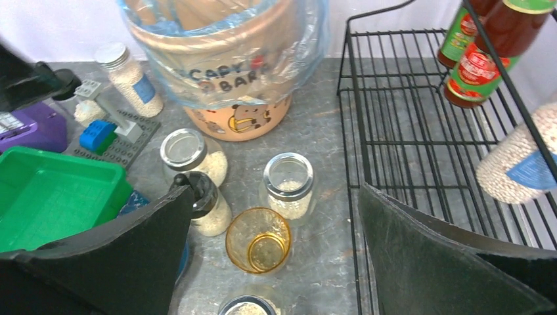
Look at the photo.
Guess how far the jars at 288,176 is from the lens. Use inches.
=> around 15.1 inches
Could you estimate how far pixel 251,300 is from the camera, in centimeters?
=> around 30.6 centimeters
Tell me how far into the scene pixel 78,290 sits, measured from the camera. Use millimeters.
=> around 65 millimeters
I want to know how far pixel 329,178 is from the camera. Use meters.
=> around 0.488 meters
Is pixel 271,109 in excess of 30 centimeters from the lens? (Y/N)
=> Y
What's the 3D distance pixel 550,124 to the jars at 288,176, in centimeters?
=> around 26.2 centimeters
